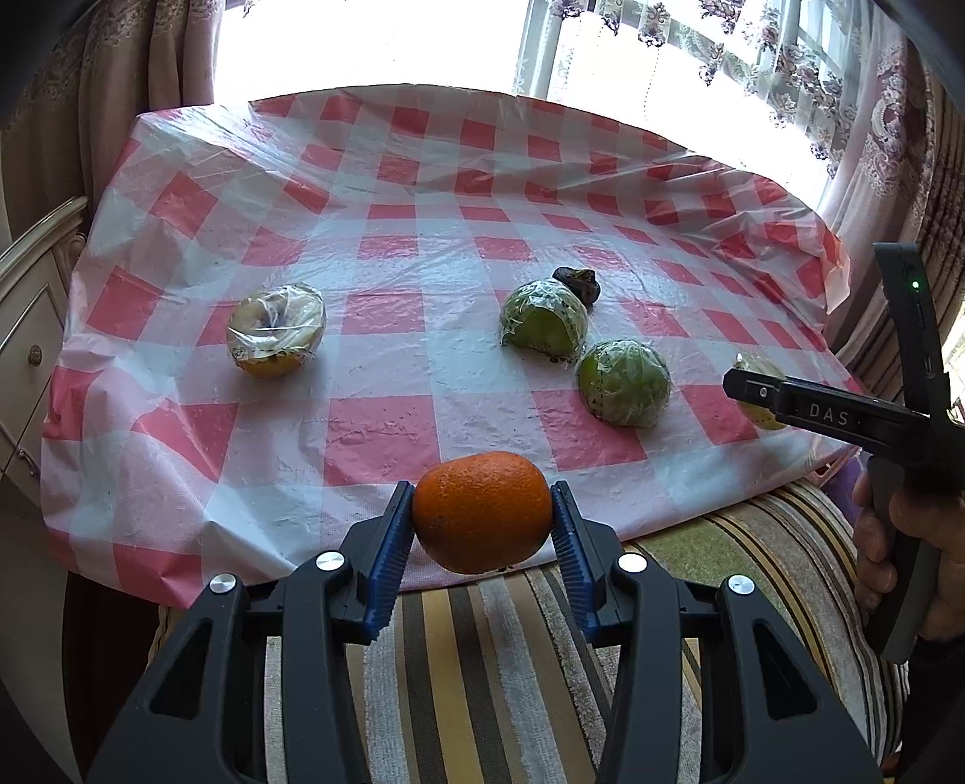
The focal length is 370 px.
(1) Give me the width of the orange at (x=480, y=510), please. Measure in millimetres.
Solution: 41 millimeters
